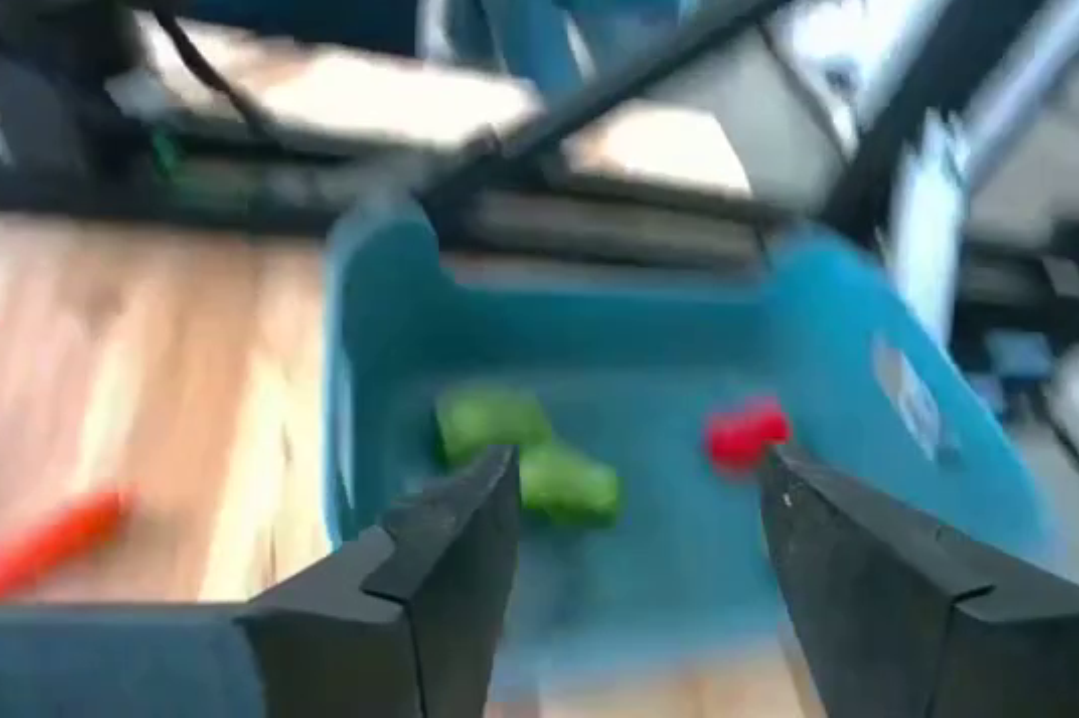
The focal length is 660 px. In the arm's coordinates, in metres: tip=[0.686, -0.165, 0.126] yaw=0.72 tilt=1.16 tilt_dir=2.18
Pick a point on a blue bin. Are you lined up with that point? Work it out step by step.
Blue bin: at (604, 336)
Spot straight below the gripper: (524, 713)
Error right in the image: about 0.019 m
Error up in the image: about 0.135 m
Image right, in the arm's axes = (cos(yaw), sin(yaw)) = (cos(0.72), sin(0.72)) = (0.752, 0.659)
Image up, in the arm's axes = (-sin(yaw), cos(yaw)) = (-0.659, 0.752)
Move = error right * image right + error up * image up = 0.019 * (0.752, 0.659) + 0.135 * (-0.659, 0.752) = (-0.075, 0.114) m
Goal = tip + move = (0.686, -0.165) + (-0.075, 0.114) = (0.611, -0.051) m
Length of the move = sqrt((-0.075)^2 + 0.114^2) = 0.136 m
Lined up (within 0.02 m)? 0.136 >= 0.02, so no
